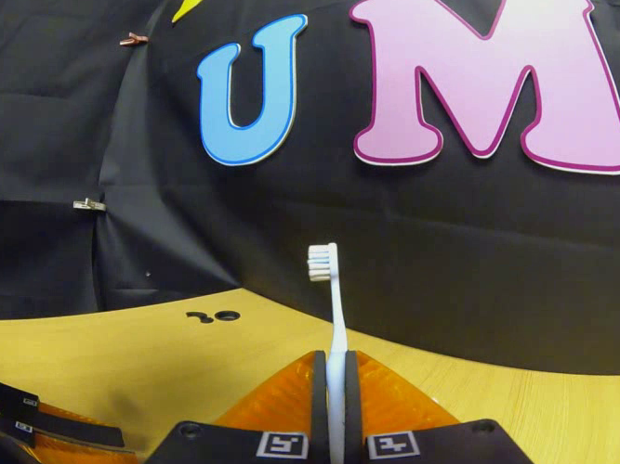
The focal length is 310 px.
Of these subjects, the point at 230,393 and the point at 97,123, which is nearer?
the point at 230,393

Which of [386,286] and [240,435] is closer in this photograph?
[240,435]

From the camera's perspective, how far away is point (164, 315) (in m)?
0.573

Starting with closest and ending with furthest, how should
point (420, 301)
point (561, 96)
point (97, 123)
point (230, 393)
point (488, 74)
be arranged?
point (561, 96) < point (488, 74) < point (230, 393) < point (420, 301) < point (97, 123)

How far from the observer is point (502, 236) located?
0.291 m

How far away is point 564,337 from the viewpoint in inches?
9.84

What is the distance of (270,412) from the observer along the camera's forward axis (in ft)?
0.281

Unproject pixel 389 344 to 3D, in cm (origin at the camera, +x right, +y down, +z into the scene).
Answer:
(12.9, 21.6, 45.8)

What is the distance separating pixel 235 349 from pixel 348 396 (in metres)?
0.410

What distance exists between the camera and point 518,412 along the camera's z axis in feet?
0.732

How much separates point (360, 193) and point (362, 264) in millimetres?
125

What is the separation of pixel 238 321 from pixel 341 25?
62.3cm

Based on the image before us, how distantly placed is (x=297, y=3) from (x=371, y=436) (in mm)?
603

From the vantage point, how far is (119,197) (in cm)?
84.7

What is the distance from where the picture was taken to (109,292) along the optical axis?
2.777ft

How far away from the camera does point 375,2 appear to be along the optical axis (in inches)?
11.47

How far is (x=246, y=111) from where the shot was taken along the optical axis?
49.3cm

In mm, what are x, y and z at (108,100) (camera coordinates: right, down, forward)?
(-737, -521, 793)

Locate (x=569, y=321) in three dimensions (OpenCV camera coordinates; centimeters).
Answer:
(30.9, 12.8, 24.4)

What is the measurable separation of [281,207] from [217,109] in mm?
270

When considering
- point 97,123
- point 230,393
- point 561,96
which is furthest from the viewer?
point 97,123

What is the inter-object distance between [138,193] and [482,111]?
937 mm

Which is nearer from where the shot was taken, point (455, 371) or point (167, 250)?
point (455, 371)
